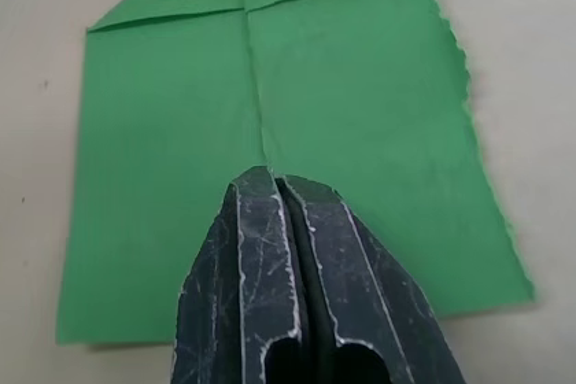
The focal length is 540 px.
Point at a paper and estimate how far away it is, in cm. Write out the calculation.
Pixel: (350, 113)
Opposite edges: (82, 95), (465, 60)
Apparent span = √((465 - 82)² + (95 - 60)²) = 385 px
Actual span ≈ 8.1 cm
Distance from the camera = focal length × actual span / apparent span = 540 × 8.1 / 385 = 11.4 cm
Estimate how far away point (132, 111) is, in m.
0.12
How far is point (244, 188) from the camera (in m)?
0.09
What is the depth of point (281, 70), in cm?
11.4
